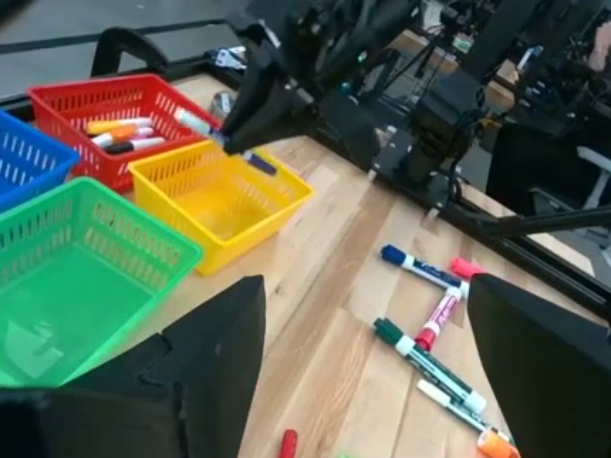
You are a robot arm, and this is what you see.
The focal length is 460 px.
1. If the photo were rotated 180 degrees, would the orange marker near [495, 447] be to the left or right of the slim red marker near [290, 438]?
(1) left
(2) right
1
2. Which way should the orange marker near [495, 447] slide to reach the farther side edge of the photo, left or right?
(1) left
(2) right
1
